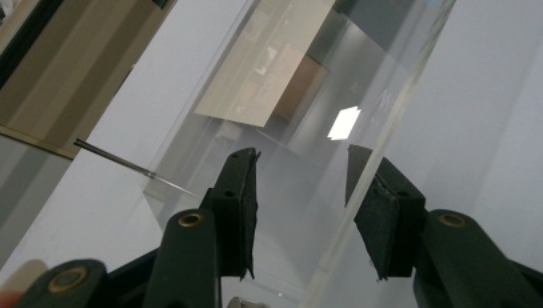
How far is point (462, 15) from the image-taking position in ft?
0.53

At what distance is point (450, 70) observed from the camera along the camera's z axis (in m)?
0.15

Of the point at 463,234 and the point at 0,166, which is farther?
the point at 0,166

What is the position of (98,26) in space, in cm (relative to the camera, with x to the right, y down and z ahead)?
(-74.0, -54.7, 123.9)

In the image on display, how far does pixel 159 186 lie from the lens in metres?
0.26

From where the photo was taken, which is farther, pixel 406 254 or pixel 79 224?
pixel 79 224

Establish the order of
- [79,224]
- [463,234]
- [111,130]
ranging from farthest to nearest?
[111,130] → [79,224] → [463,234]

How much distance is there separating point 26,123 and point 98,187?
1135 mm

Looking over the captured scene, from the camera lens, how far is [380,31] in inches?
7.28

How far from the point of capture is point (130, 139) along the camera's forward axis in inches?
13.39

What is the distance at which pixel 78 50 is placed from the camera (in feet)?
3.98

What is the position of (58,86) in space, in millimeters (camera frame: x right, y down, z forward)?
(-880, -281, 1198)

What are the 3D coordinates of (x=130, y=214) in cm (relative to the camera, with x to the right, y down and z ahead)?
(-13.3, 5.7, 27.3)

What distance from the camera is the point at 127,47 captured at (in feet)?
4.41

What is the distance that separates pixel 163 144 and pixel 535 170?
27.7 cm

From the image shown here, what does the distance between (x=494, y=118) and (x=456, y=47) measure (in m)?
0.05

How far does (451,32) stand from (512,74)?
40 millimetres

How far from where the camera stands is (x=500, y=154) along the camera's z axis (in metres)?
0.13

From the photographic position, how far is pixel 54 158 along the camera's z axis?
122.7 centimetres

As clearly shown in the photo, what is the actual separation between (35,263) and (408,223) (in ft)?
1.44

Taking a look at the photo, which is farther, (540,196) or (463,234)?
(540,196)

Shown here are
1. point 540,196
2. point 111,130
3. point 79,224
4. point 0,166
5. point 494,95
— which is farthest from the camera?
point 0,166
